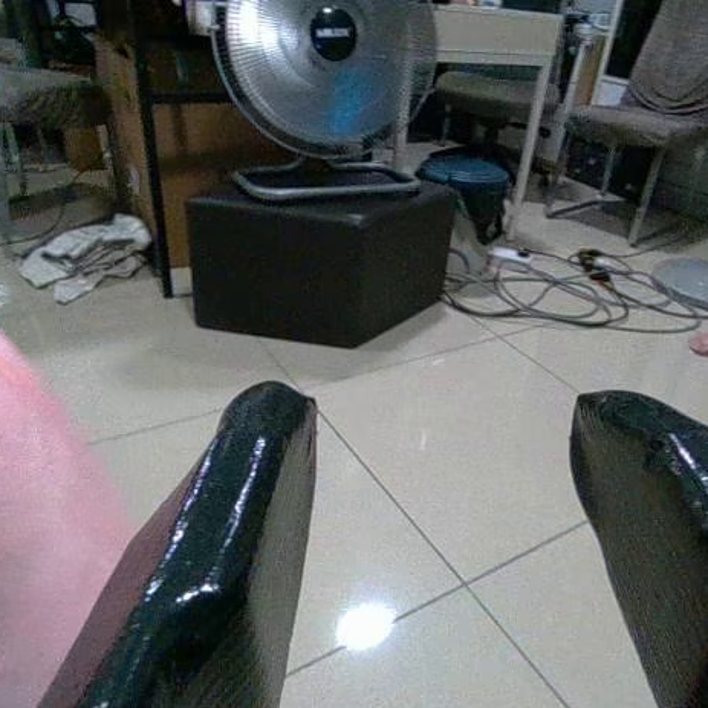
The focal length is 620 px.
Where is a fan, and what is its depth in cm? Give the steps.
Pixel: (323, 69)
Edge pixels: (233, 100), (424, 100)
Size in the image = 424 - 233 = 191 px
Real size ≈ 37.6 cm
Distance = focal length * real size / size in the image = 620 * 37.6 / 191 = 122.1 cm
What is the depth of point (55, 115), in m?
1.521
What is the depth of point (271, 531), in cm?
6.9
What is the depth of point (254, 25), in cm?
111.1
